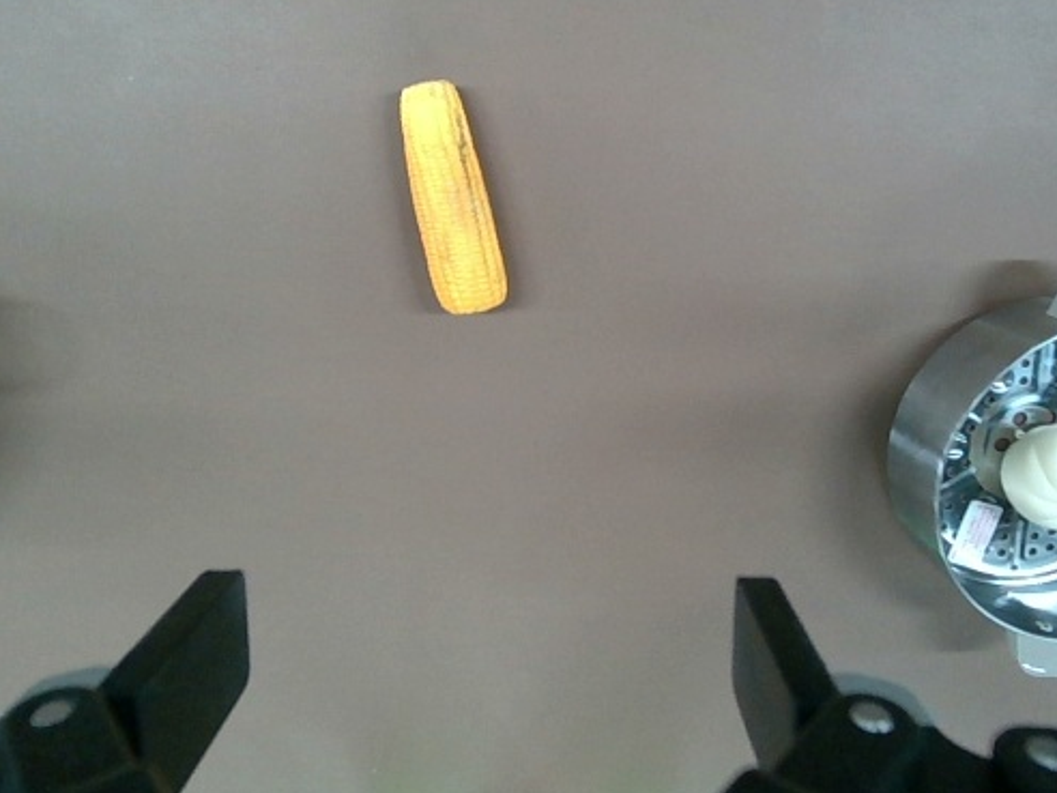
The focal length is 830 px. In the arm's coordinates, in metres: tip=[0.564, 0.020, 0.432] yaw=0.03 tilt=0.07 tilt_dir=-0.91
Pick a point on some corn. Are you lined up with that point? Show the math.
Corn: at (450, 194)
Where the gripper would land: (505, 278)
Gap right in the image ≈ -0.034 m
Gap up in the image ≈ 0.057 m
Image right, in the arm's axes = (cos(yaw), sin(yaw)) = (cos(0.03), sin(0.03)) = (1.000, 0.030)
Image up, in the arm's axes = (-sin(yaw), cos(yaw)) = (-0.030, 1.000)
Move = gap right * image right + gap up * image up = -0.034 * (1.000, 0.030) + 0.057 * (-0.030, 1.000) = (-0.036, 0.056) m
Target = tip + move = (0.564, 0.020) + (-0.036, 0.056) = (0.528, 0.076) m
Length of the move = sqrt((-0.036)^2 + 0.056^2) = 0.067 m
Lined up (within 0.02 m)? 0.067 >= 0.02, so no
